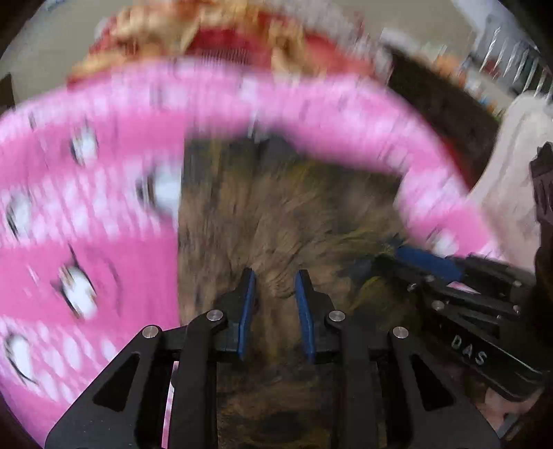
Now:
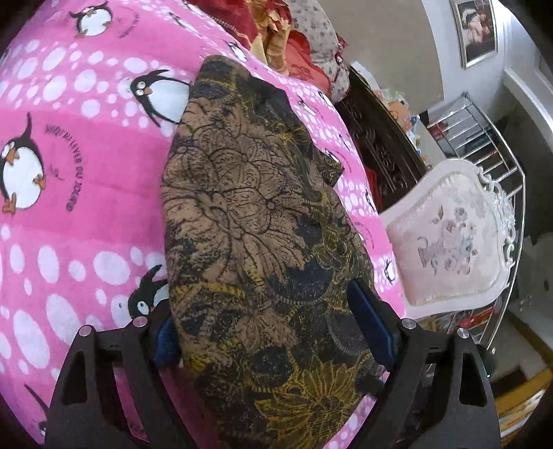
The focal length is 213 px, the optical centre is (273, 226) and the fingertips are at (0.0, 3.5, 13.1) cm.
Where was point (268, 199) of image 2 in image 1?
[290, 254]
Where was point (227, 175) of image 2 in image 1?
[237, 250]
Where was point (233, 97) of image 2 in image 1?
[219, 170]
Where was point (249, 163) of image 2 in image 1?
[259, 226]
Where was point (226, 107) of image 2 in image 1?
[216, 181]
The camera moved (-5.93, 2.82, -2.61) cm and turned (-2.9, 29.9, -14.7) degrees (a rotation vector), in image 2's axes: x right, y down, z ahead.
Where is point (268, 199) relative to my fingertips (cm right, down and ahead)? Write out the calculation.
Match in image 1: (290, 254)
Lens distortion: small
Corrected for the turn = (290, 254) rotated by (2.9, -29.9, 14.7) degrees = (166, 234)
Parallax in x = 166 - 268 = -102 px
Pixels from centre = 166 - 273 = -107 px
Depth = (focal length · move right - pixels from centre · move ahead) / parallax = (213 · (-5.93) - (-107) · (-2.61)) / (-102) = (-1263.09 - 279.27) / (-102) = -1542.36 / (-102) = 15.1 cm
Right of the camera = (x - centre x) · depth / focal length = (268 - 273) · 15.1 / 213 = -0.4 cm
Down from the camera = (y - centre y) · depth / focal length = (199 - 226) · 15.1 / 213 = -1.9 cm
From the fingertips = (right, down, depth) - fingertips = (-0.4, -1.9, 15.1) - (0.0, 3.5, 13.1) = (-0.4, -5.4, 2.0) cm
If I closed now, would that point be between the fingertips? no
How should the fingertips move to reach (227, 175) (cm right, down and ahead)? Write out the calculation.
Match in image 1: (237, 250)
Lens distortion: small
Corrected for the turn = (237, 250) rotated by (2.9, -29.9, 14.7) degrees = (94, 214)
Parallax in x = 94 - 227 = -133 px
Pixels from centre = 94 - 273 = -179 px
Depth = (focal length · move right - pixels from centre · move ahead) / parallax = (213 · (-5.93) - (-179) · (-2.61)) / (-133) = (-1263.09 - 467.19) / (-133) = -1730.28 / (-133) = 13.0 cm
Right of the camera = (x - centre x) · depth / focal length = (227 - 273) · 13.0 / 213 = -2.8 cm
Down from the camera = (y - centre y) · depth / focal length = (175 - 226) · 13.0 / 213 = -3.1 cm
From the fingertips = (right, down, depth) - fingertips = (-2.8, -3.1, 13.0) - (0.0, 3.5, 13.1) = (-2.8, -6.6, -0.1) cm
If I closed now, would that point be between the fingertips? no
